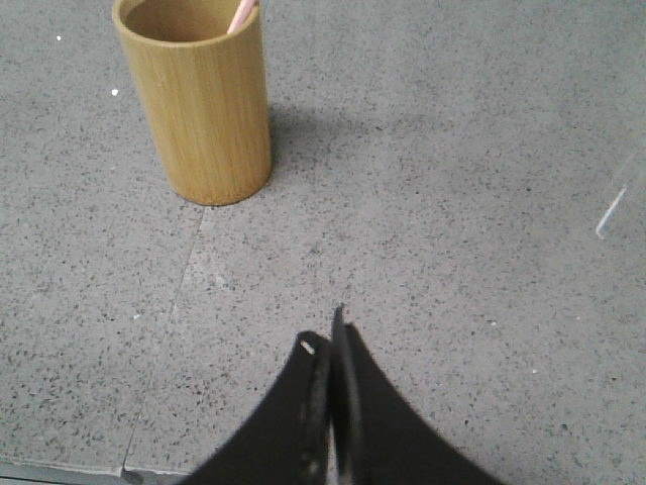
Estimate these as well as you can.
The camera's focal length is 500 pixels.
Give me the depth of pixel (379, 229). Somewhere near 13.8 inches.
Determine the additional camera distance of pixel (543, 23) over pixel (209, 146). It's 7.6 inches farther away.
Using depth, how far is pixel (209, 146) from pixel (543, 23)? Straight line: 15.3 inches.
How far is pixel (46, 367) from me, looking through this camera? Pixel (46, 367) sits about 11.4 inches away.
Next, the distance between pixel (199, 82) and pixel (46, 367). About 7.3 inches apart.
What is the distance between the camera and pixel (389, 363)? That's 11.5 inches.
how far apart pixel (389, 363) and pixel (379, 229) Straight line: 3.9 inches.
